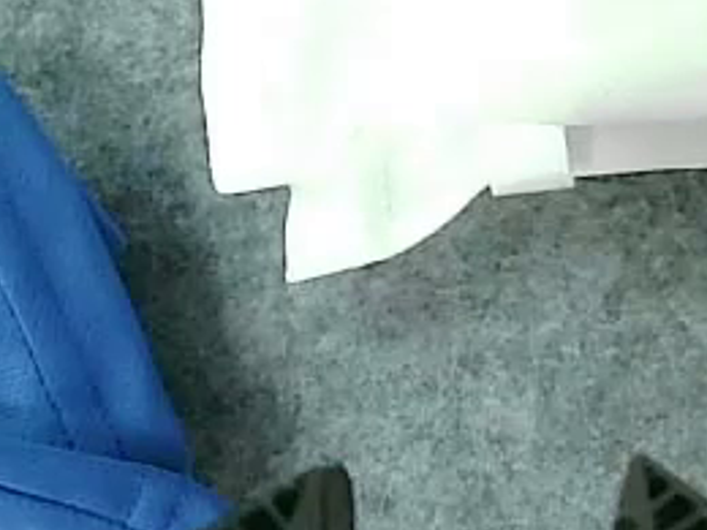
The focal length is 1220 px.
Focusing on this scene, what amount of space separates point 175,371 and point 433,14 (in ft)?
0.265

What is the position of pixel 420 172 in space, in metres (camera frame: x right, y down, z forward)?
(0.011, -0.015, 0.199)

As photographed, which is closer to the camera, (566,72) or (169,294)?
(566,72)

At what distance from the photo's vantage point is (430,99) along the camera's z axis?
0.643 ft

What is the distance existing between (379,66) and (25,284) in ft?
0.218

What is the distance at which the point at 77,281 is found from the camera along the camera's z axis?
0.660 ft

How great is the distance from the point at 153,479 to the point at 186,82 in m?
0.072

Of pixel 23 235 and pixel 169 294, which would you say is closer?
pixel 23 235

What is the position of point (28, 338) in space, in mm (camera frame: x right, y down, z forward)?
(-51, 12, 197)

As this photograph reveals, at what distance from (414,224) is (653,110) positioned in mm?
44

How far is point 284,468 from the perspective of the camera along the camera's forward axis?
225 millimetres

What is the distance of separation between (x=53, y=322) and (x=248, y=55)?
2.17 inches

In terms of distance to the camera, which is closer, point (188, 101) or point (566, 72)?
point (566, 72)

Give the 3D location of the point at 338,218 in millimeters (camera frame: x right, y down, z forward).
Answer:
(-2, -8, 203)

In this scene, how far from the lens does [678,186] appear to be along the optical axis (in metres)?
0.207

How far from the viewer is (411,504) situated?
0.720 ft

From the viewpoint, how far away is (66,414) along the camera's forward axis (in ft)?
0.649

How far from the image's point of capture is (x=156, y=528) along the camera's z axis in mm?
198

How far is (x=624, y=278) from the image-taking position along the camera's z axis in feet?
0.690

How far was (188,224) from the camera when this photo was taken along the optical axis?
0.740 ft
